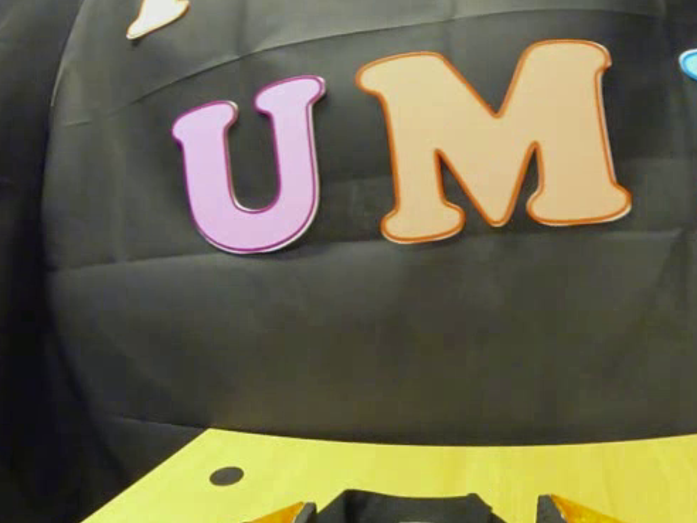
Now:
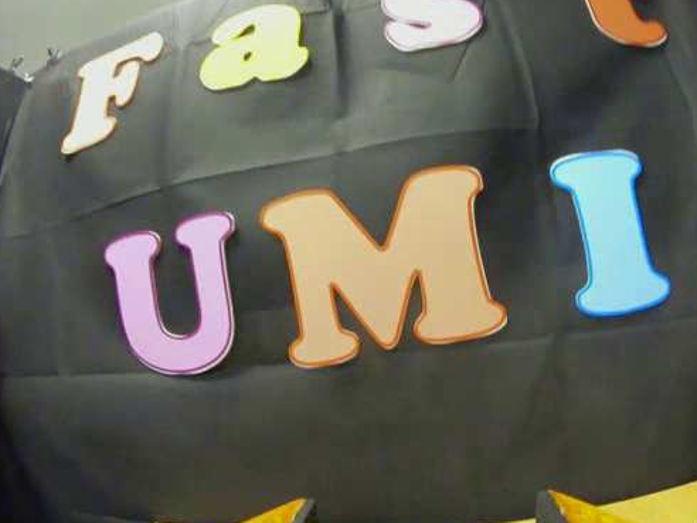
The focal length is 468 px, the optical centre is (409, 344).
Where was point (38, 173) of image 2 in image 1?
[101, 61]
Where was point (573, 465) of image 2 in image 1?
[687, 378]
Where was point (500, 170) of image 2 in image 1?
[627, 54]
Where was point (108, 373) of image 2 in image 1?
[170, 256]
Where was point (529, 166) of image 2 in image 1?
[656, 54]
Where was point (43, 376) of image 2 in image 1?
[98, 265]
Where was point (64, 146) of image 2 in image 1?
[130, 32]
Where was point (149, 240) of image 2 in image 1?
[224, 109]
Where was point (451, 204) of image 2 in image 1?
[575, 77]
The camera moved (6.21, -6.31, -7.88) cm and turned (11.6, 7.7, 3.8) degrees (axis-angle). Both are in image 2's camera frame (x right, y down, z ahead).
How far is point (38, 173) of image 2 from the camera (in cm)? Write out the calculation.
Same point in image 1: (101, 61)
Lens distortion: too large to triangulate
Depth ≈ 75.0 cm
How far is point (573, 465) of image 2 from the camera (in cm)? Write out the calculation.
Same point in image 1: (687, 378)
Lens distortion: too large to triangulate
Depth ≈ 70.5 cm
